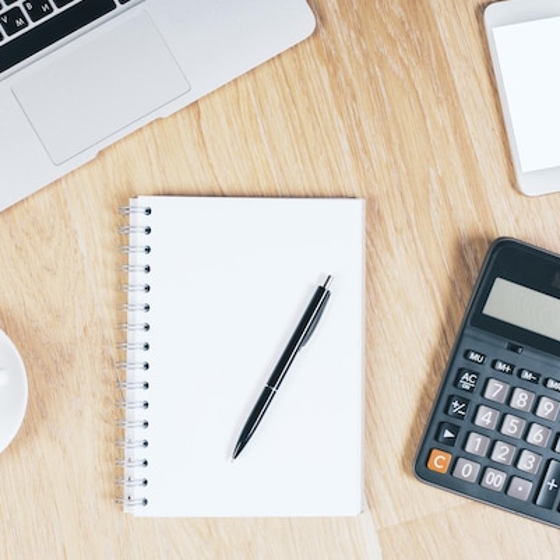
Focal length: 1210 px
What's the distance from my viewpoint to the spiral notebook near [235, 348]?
About 32.5 in.
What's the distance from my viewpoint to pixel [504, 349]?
About 31.9 in.
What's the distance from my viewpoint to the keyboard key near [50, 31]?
About 31.5 in.
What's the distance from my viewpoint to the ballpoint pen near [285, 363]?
About 32.2 in.
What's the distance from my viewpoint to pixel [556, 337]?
About 31.9 in.
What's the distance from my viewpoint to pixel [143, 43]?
About 31.7 in.
